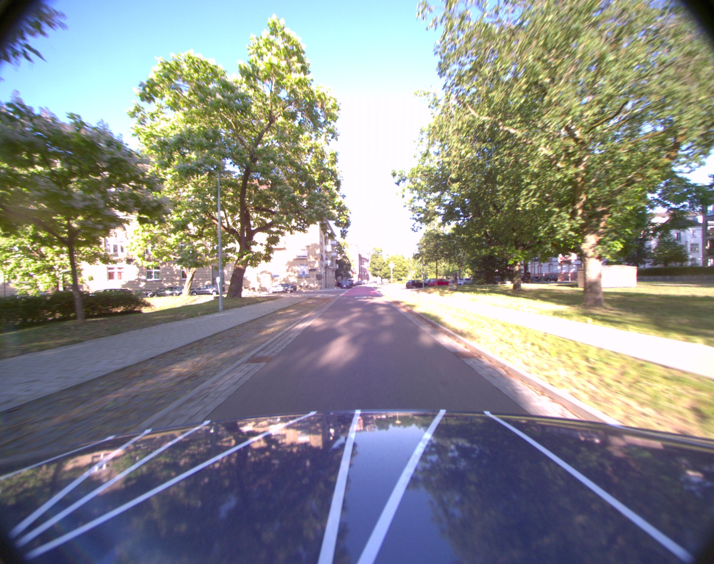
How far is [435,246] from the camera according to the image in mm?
27000

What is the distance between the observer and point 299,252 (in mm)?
43691

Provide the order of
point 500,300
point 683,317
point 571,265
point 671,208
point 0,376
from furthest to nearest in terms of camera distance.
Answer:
point 571,265
point 671,208
point 500,300
point 683,317
point 0,376

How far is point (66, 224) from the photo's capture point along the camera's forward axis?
291 inches

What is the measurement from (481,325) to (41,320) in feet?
45.5

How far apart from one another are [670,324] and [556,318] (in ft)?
7.68

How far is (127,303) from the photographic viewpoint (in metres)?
10.7

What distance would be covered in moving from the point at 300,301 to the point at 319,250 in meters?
25.7

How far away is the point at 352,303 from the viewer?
57.5 ft

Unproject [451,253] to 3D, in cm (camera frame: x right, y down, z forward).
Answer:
(1026, -348, 2780)

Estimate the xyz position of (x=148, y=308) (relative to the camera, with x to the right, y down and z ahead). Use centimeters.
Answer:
(-979, 112, 1167)

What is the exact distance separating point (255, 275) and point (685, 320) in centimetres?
4505

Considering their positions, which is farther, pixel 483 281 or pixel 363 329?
pixel 483 281

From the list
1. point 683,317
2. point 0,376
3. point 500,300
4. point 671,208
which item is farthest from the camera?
point 671,208

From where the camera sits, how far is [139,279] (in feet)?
126

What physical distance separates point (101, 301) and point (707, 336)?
17.9m

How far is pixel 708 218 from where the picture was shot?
37092mm

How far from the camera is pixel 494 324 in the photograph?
786 cm

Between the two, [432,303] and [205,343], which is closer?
[205,343]

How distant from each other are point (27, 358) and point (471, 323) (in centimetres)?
1128

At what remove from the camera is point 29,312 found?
7.86 meters

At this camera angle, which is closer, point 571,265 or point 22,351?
point 22,351

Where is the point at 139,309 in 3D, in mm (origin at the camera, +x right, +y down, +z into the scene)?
(-9776, 1098, 11186)
